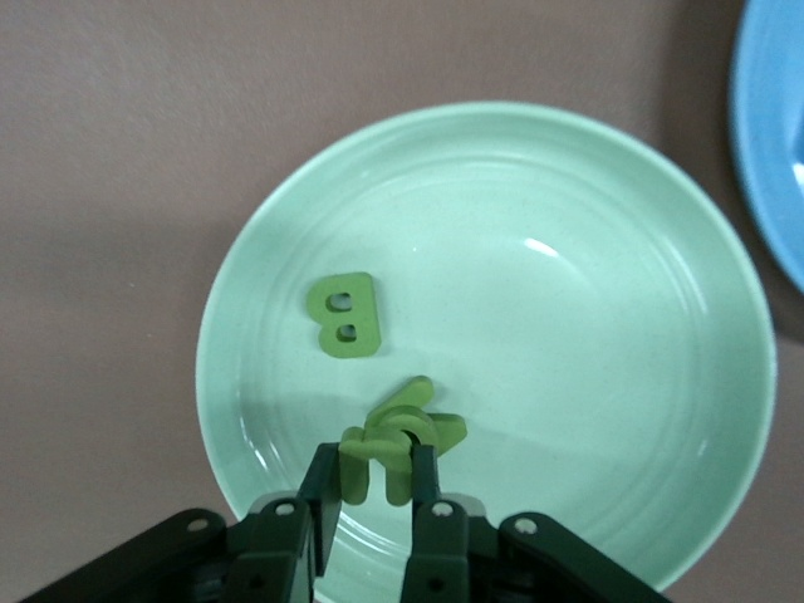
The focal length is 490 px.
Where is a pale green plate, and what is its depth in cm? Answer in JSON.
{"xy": [573, 294], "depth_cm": 18.2}
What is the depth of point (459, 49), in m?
0.172
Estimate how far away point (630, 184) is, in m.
0.161
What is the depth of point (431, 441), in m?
0.172
